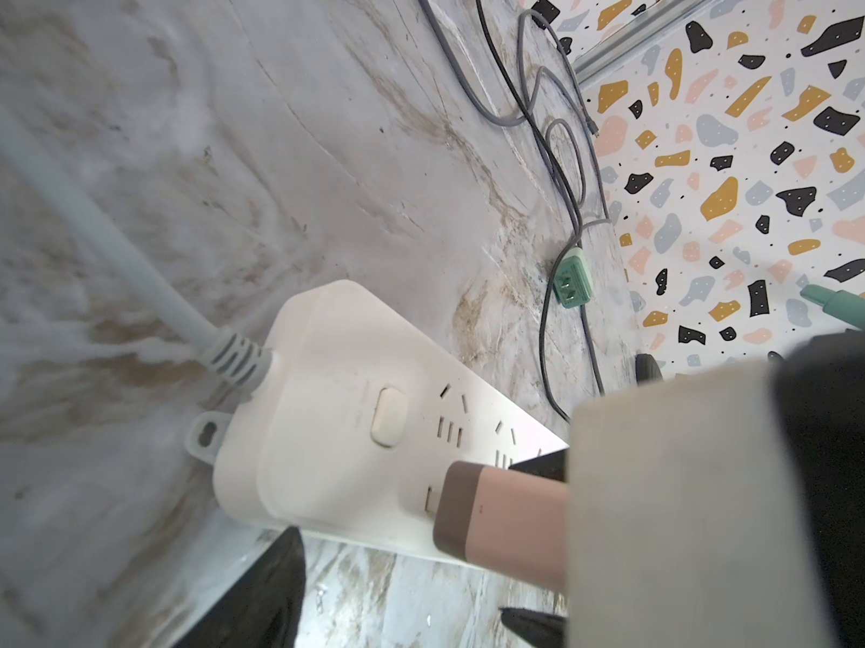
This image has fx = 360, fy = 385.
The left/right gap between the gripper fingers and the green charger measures 5 inches to the right.
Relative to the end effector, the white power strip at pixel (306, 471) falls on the left.
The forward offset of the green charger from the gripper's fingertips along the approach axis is 10 inches.
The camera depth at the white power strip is 4 inches.
